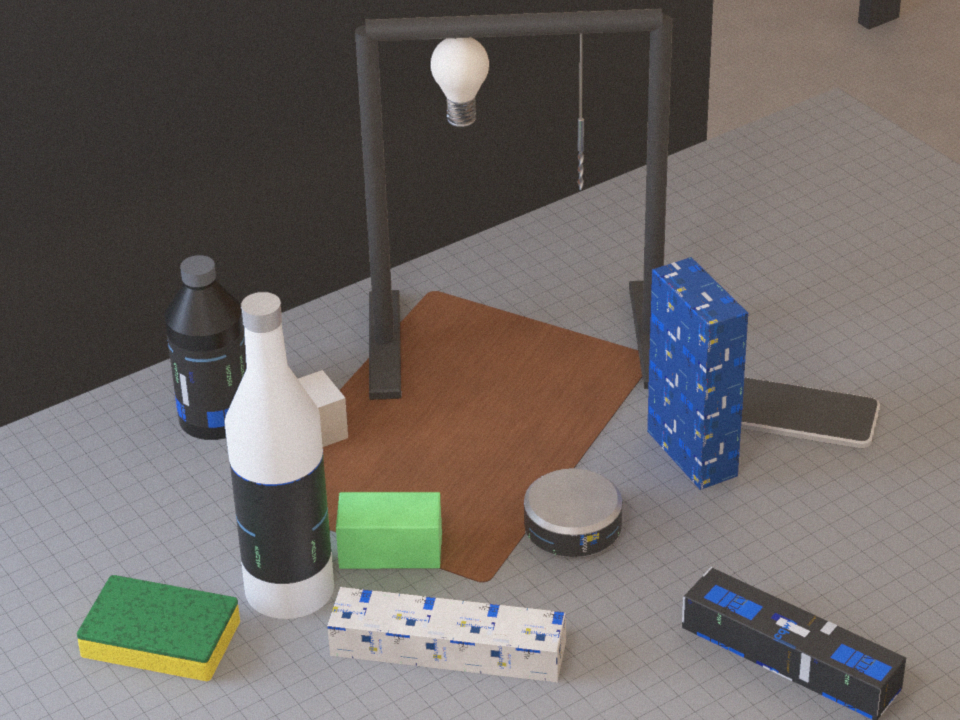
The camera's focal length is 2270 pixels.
depth from camera for the box located at (794, 643)
Round it. Tell me briefly. -> Looks like 6 ft.
So how far away from us is the block located at (389, 530) in this picture? Round it. Tell me briefly. -> Approximately 6 ft.
Depth of the bottle located at (278, 475) from the viewer? Round it. Tell me briefly. -> 6 ft, roughly.
What's the spatial distance between the box located at (794, 643) and the block located at (389, 530)? Round it. Tell me briefly. -> Roughly 1 ft.
Find the depth of the can located at (573, 513). Round it. Tell me briefly. -> Roughly 6 ft.
How far away from the viewer does the point at (18, 137) sit? Round it. Answer in a sentence. -> It's about 7 ft away.
Give the depth of the point at (639, 317) relative to the camera. Round it. Answer in a sentence. -> That's 7 ft.
What depth would a depth sensor at the camera report for the point at (936, 209)? Round it. Answer in a sentence. -> The camera is 8 ft from the point at (936, 209).
